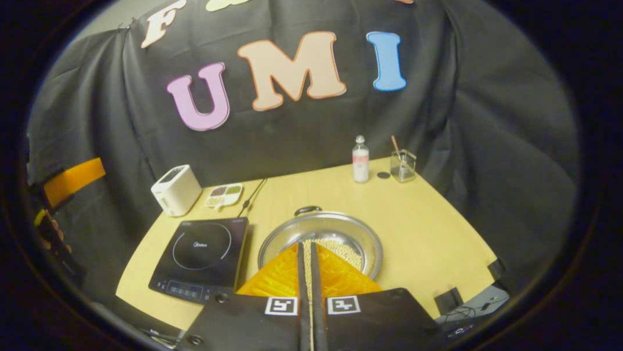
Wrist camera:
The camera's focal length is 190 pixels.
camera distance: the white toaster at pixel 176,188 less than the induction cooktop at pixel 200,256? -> No
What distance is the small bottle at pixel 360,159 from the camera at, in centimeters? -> 65.2
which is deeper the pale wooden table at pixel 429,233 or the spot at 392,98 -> spot at 392,98
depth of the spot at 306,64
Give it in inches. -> 22.6
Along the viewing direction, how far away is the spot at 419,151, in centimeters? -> 83.5
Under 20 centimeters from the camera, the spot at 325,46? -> No
